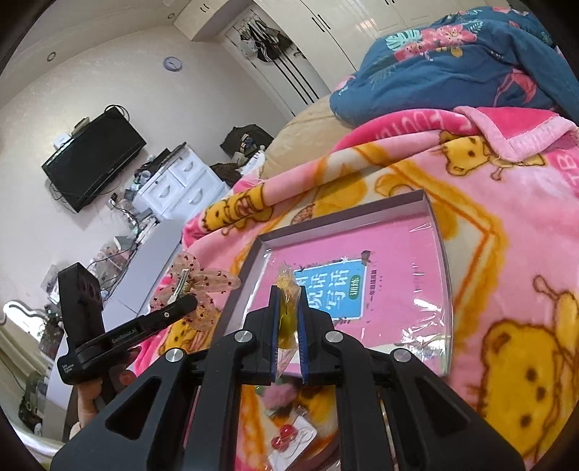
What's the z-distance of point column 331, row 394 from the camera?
0.187 m
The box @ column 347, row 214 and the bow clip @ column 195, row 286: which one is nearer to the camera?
The bow clip
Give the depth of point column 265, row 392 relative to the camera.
0.197 m
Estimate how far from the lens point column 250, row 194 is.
0.503 m
